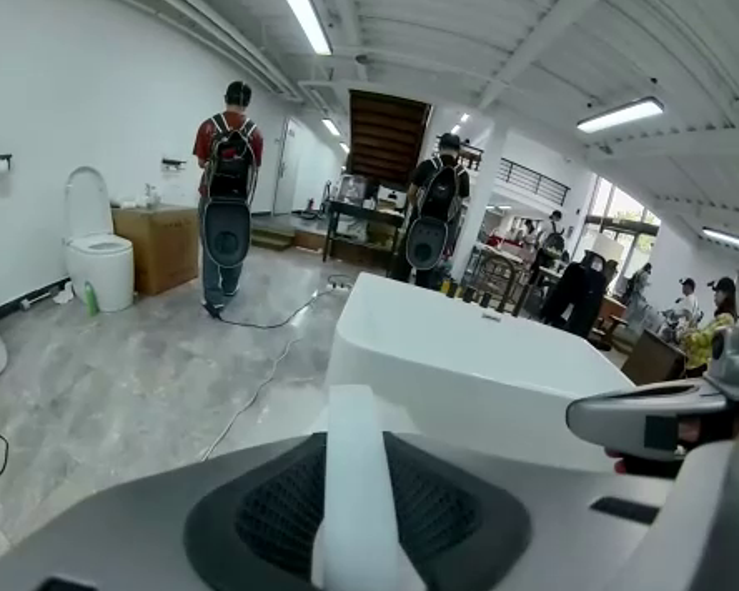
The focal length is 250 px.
[request] How far back from the lens is the spot at (360, 99)?
[reply] 12.0 ft
[request] Tell me if the spot at (247, 97) is beyond 2.7 ft from the camera. Answer yes or no.
[reply] yes
[request] What's the distance from my viewpoint to the spot at (247, 238)?
[reply] 5.3 ft
[request] The spot at (142, 268) or the spot at (233, 438): which one is nearer the camera?
[reply] the spot at (233, 438)
[request] Say whether the spot at (123, 395) sits closer to the lens than the spot at (315, 247) does. Answer yes or no.
[reply] yes
